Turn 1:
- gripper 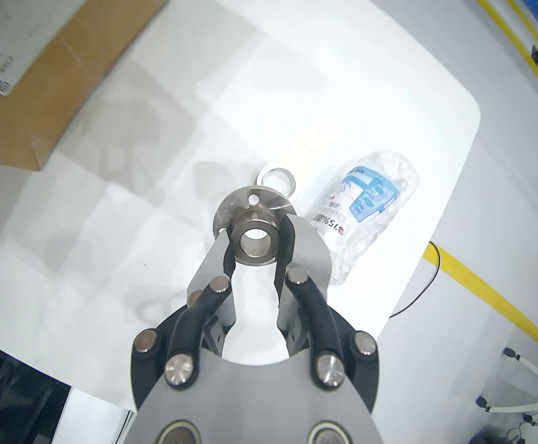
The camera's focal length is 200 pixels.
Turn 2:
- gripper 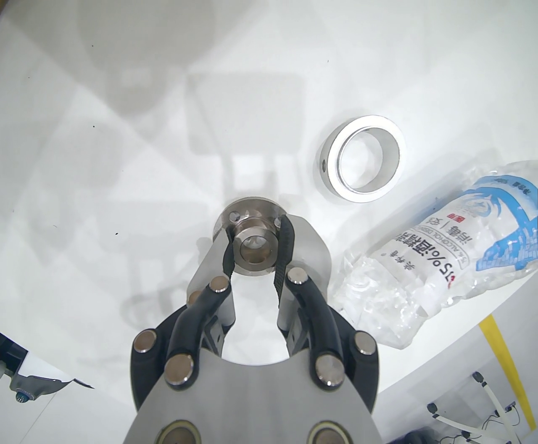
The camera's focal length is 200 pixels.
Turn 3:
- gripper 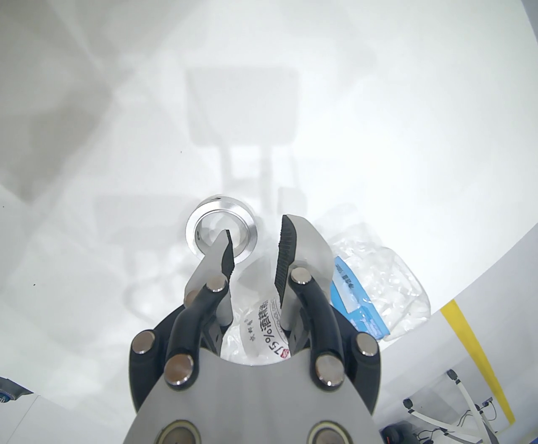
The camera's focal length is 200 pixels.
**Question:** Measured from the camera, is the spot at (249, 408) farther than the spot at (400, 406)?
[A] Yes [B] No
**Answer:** [B]

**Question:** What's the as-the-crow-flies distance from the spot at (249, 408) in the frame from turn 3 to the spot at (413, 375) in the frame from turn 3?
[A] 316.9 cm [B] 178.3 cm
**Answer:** [B]

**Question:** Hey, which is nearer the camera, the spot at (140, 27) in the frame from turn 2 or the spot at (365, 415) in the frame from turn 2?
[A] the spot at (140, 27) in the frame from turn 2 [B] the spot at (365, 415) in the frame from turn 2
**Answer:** [B]

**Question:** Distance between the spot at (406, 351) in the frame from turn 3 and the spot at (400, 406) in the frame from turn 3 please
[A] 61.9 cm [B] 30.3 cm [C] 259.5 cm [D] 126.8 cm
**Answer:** [A]

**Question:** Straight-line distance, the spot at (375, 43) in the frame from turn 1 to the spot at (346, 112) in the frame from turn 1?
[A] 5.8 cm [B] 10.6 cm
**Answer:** [B]

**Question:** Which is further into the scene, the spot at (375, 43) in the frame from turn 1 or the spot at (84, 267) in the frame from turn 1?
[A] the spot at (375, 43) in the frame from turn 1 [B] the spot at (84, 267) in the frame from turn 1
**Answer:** [A]

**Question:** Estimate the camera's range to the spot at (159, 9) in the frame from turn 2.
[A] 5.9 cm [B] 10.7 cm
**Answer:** [B]

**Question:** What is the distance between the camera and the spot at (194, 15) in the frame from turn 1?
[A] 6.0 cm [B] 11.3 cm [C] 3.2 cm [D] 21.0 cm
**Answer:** [D]

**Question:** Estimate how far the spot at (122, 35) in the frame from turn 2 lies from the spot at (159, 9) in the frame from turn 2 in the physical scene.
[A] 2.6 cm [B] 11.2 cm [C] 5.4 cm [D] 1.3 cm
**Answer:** [A]

